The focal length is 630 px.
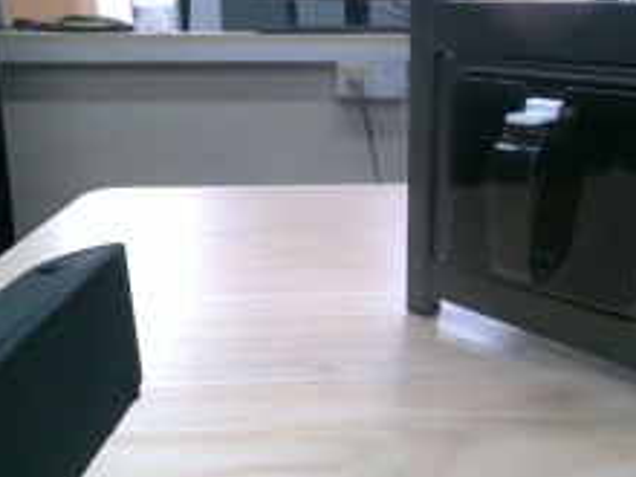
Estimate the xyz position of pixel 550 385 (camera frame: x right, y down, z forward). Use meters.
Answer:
(0.074, 0.047, 0.194)

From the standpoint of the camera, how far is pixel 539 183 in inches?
6.53

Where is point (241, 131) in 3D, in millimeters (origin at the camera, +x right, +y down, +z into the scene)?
(-188, -268, 1595)

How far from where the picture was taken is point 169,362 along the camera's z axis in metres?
0.22

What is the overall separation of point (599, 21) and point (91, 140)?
1.57m

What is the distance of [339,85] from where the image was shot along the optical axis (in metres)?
1.54

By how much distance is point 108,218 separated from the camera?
386 millimetres

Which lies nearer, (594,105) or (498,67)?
(594,105)

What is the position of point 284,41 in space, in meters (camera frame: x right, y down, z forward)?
(-0.077, -0.472, 1.514)

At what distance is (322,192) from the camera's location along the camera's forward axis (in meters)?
0.44

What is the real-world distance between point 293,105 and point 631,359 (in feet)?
4.73

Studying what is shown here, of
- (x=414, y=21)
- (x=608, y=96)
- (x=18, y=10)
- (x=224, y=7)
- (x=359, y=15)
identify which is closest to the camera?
(x=608, y=96)

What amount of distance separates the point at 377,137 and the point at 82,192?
0.76 meters

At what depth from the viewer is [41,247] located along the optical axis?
1.102ft

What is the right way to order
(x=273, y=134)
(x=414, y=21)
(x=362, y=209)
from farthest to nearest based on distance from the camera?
1. (x=273, y=134)
2. (x=362, y=209)
3. (x=414, y=21)

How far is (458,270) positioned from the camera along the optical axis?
22.3 cm

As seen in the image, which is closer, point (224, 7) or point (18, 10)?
point (224, 7)

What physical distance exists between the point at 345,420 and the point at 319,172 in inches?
57.67

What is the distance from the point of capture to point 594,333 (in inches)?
7.55

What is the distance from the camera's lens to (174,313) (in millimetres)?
256

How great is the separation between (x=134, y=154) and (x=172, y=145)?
3.75 inches

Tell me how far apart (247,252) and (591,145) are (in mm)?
190

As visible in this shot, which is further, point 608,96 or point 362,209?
point 362,209
